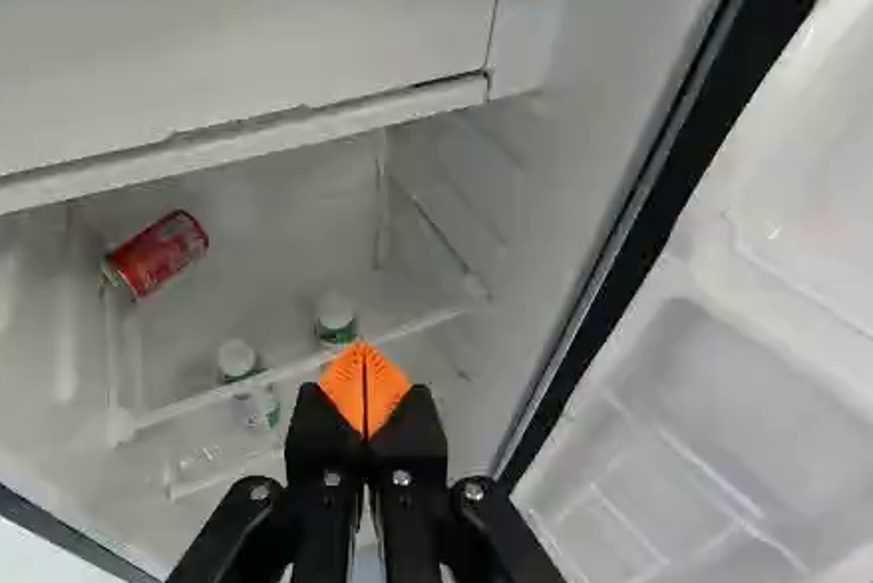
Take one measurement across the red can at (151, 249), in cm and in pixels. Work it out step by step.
True span ≈ 6.8 cm
Endpoints: (139, 231), (170, 279)
Span in pixels = √((170 - 139)² + (279 - 231)²) = 57 px
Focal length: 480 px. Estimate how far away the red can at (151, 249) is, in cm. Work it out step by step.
Depth = focal length × true span / span in pixels = 480 × 6.8 / 57 = 57.3 cm
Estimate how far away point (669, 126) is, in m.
0.279
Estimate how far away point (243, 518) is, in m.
0.117
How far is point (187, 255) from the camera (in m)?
0.591
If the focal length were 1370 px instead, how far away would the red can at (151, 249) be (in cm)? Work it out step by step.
Depth = focal length × true span / span in pixels = 1370 × 6.8 / 57 = 163.4 cm
